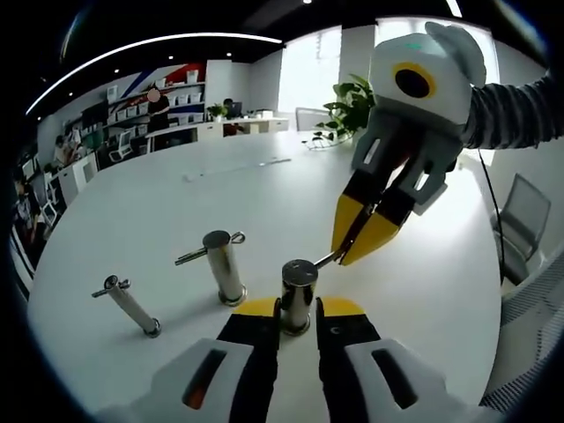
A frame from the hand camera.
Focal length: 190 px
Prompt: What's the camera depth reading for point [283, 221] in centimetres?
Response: 25.1 centimeters

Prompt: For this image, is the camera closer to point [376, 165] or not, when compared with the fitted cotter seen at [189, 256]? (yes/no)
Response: No

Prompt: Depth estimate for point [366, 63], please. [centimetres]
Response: 188.5 centimeters

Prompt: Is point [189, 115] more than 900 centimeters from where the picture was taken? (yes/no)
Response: No

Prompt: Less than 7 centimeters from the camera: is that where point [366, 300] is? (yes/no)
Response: No

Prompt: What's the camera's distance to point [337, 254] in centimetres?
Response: 12.9 centimeters

